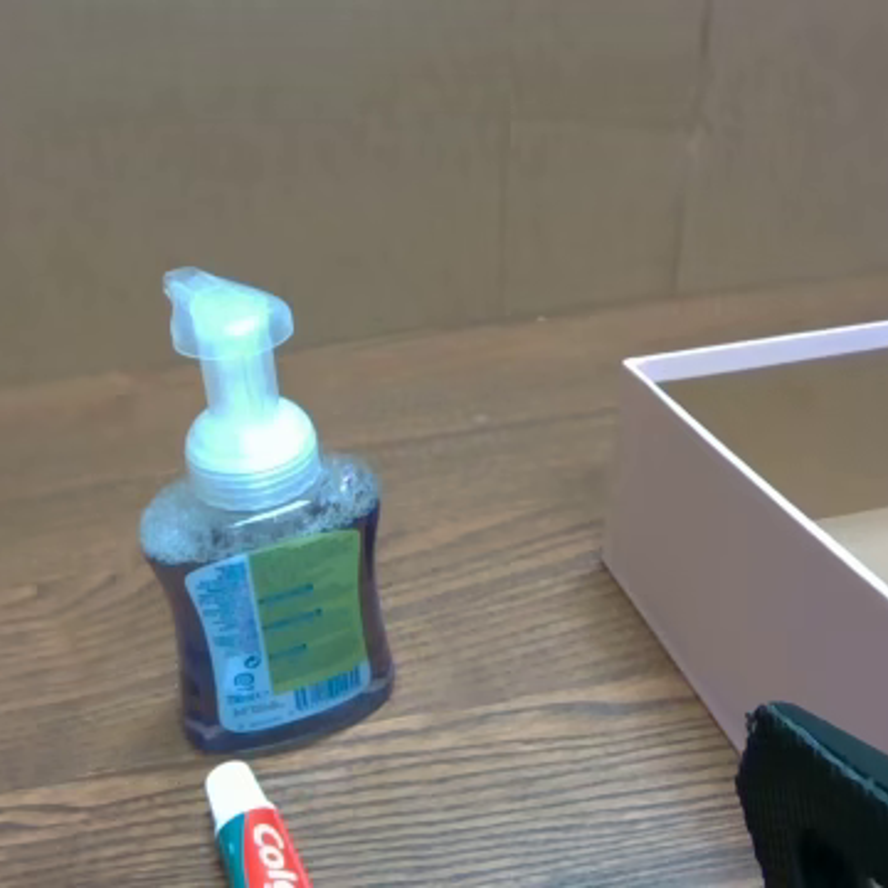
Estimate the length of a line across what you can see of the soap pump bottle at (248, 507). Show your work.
Physical size: about 7.7 cm
Endpoints: (144, 515), (378, 498)
Size in the image = sqrt((378 - 144)^2 + (515 - 498)^2) = 235 px
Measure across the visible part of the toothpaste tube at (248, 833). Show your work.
Physical size: about 2.0 cm
Endpoints: (221, 846), (279, 819)
Size in the image = sqrt((279 - 221)^2 + (846 - 819)^2) = 64 px
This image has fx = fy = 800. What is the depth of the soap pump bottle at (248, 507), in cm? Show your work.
Depth = focal length * physical size / size in the image = 800 * 7.7 / 235 = 26.2 cm
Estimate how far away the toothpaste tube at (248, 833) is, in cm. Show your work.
Depth = focal length * physical size / size in the image = 800 * 2.0 / 64 = 25.0 cm
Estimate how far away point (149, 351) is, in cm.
60.8
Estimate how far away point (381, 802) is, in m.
0.277
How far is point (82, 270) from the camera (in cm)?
57.1
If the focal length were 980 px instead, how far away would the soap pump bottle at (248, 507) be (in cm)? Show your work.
Depth = focal length * physical size / size in the image = 980 * 7.7 / 235 = 32.1 cm
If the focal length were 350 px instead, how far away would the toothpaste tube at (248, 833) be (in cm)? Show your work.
Depth = focal length * physical size / size in the image = 350 * 2.0 / 64 = 10.9 cm
